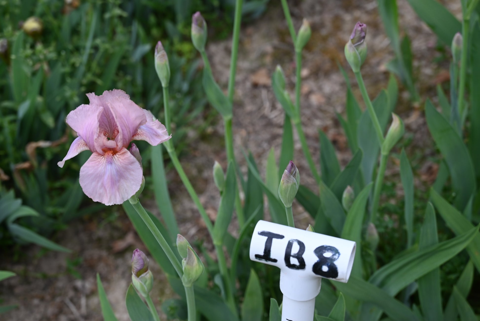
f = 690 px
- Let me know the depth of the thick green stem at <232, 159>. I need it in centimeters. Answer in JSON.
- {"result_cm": 62.7}
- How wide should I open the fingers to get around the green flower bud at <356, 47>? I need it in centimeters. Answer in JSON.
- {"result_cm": 1.6}
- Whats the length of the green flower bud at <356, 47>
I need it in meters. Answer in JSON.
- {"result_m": 0.039}
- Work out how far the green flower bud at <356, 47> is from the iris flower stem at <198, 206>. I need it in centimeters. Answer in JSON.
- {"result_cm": 20.3}
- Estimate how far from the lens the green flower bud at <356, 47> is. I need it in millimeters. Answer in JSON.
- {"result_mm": 534}
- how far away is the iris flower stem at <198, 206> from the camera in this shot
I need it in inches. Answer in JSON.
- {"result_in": 24.6}
